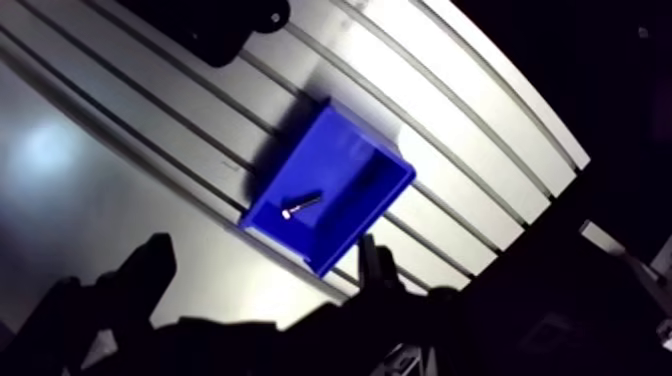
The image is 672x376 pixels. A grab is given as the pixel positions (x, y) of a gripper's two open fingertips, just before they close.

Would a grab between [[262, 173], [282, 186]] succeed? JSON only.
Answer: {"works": true}

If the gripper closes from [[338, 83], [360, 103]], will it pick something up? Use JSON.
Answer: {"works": false, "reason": "slips"}

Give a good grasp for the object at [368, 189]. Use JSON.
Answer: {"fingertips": [[265, 165], [287, 182]]}

